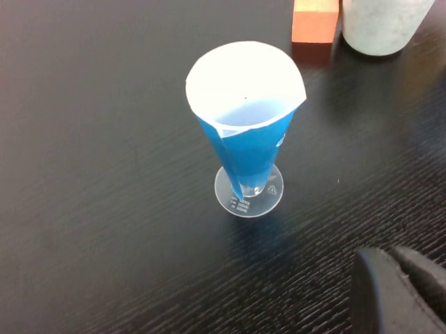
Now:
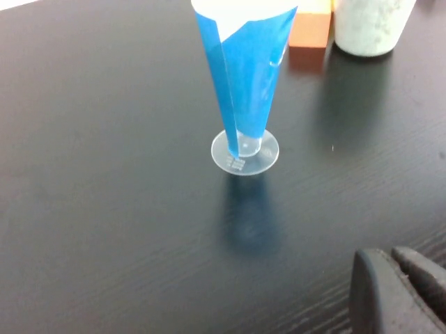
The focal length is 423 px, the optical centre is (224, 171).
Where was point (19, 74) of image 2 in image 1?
[5, 91]
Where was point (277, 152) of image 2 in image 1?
[282, 188]
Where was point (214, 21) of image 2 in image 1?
[215, 128]
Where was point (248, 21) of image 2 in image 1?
[250, 129]
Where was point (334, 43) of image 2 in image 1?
[341, 38]
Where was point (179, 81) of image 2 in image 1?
[176, 95]
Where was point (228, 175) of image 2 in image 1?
[233, 217]
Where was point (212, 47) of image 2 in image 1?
[213, 138]
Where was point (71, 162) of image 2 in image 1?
[73, 206]
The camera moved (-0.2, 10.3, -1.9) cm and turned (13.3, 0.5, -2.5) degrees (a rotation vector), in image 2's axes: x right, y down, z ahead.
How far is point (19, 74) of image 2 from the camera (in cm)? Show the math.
Same point in image 1: (5, 91)
Lens distortion: small
With the camera's turn undone = (5, 91) rotated by (-13.3, -0.5, 2.5) degrees = (6, 181)
Shift in y = 181 - 74 = 107 px
Pixels from centre = 181 - 171 = 10 px
Depth = (focal length * move down - pixels from centre * move ahead) / shift = (423 * 10.3 - 10 * (-1.9)) / 107 = (4356.9 - (-19)) / 107 = 4375.9 / 107 = 40.9 cm
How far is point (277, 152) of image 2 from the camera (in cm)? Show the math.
Same point in image 1: (282, 188)
Lens distortion: small
With the camera's turn undone = (282, 188) rotated by (-13.3, -0.5, 2.5) degrees = (277, 292)
Shift in y = 292 - 152 = 140 px
Pixels from centre = 292 - 171 = 121 px
Depth = (focal length * move down - pixels from centre * move ahead) / shift = (423 * 10.3 - 121 * (-1.9)) / 140 = (4356.9 - (-229.9)) / 140 = 4586.8 / 140 = 32.8 cm
